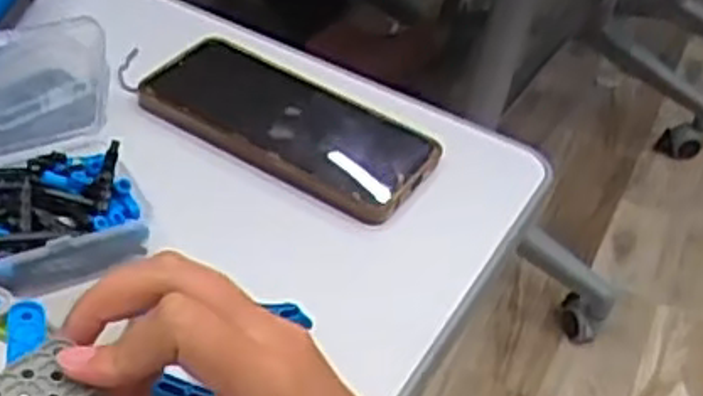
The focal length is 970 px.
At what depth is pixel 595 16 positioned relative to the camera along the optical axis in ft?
4.486

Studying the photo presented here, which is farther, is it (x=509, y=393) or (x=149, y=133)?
(x=509, y=393)

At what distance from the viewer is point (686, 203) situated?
1.400 m

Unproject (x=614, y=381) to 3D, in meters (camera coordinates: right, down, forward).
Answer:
(0.327, 0.231, 1.239)

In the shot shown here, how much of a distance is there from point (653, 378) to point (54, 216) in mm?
936

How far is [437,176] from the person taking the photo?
1.643 ft

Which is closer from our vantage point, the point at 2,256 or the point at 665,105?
the point at 2,256

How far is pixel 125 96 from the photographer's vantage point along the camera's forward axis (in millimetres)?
530

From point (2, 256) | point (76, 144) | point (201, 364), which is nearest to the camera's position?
point (201, 364)

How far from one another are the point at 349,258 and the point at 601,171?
1020mm

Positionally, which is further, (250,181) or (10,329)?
(250,181)

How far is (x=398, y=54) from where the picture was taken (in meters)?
1.516

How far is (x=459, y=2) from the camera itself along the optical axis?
154.1cm

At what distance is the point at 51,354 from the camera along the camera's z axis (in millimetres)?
302

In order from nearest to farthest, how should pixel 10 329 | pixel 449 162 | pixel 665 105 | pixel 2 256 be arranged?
pixel 10 329
pixel 2 256
pixel 449 162
pixel 665 105

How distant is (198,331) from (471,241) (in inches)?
10.12

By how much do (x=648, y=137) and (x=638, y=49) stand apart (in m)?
0.136

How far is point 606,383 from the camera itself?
4.036 feet

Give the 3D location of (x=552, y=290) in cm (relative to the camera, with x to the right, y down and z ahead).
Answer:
(24.4, 11.5, 121.7)

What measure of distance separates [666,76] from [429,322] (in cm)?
113.6

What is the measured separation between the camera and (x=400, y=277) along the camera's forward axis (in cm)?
51.7

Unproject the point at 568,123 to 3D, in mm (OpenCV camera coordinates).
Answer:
(319, -108, 1484)

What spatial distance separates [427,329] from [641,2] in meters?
1.071
